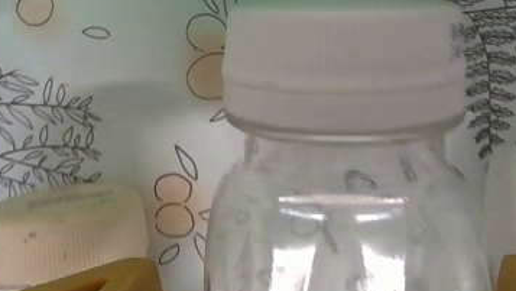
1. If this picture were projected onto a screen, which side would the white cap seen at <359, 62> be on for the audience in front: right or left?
Right.
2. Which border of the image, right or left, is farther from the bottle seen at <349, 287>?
Left.
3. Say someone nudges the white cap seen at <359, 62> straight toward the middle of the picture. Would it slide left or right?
Left.
